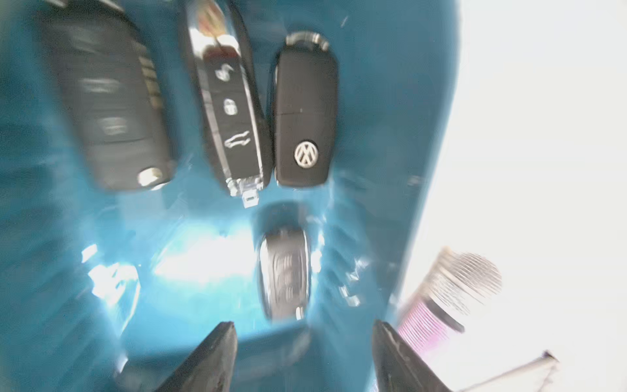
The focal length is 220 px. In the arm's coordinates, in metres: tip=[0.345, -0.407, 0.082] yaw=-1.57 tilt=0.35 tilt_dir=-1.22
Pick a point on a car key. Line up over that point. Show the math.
Car key: pixel (305, 71)
Going straight down, the gripper lands at: (284, 275)
Gap right in the image ~ 0.012 m
Gap up in the image ~ 0.099 m
Image right, in the arm's axes = (cos(yaw), sin(yaw)) = (cos(-1.57), sin(-1.57)) = (0.001, -1.000)
Image up, in the arm's axes = (-sin(yaw), cos(yaw)) = (1.000, 0.001)
Move = gap right * image right + gap up * image up = 0.012 * (0.001, -1.000) + 0.099 * (1.000, 0.001) = (0.099, -0.012) m
New position = tip + move = (0.345, -0.407) + (0.099, -0.012) = (0.444, -0.419) m
Length of the move = sqrt(0.099**2 + (-0.012)**2) = 0.100 m
Already lined up (within 0.02 m)? 0.100 >= 0.02, so no
